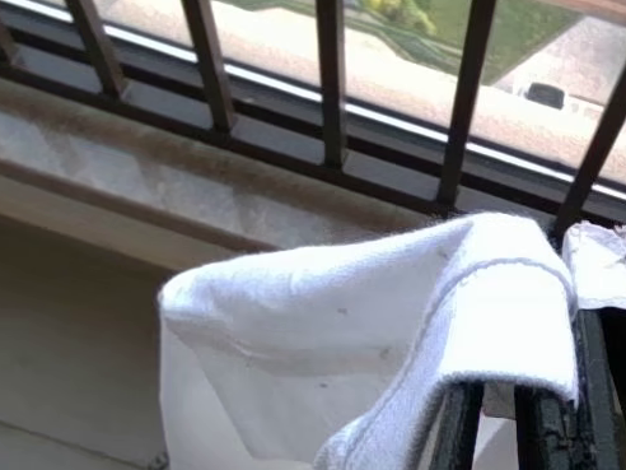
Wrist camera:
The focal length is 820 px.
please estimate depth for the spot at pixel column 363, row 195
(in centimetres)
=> 98.0 centimetres
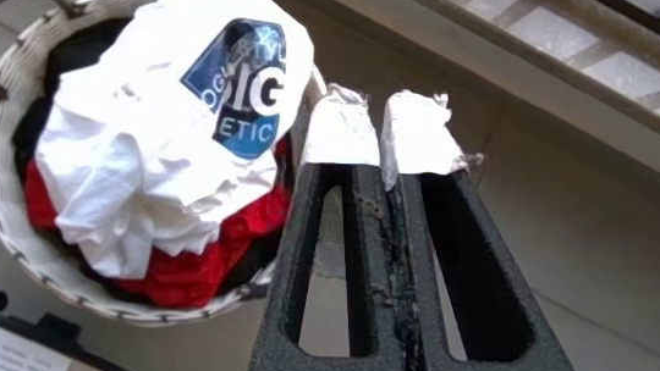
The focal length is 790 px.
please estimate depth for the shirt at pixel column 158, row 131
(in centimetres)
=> 72.7 centimetres
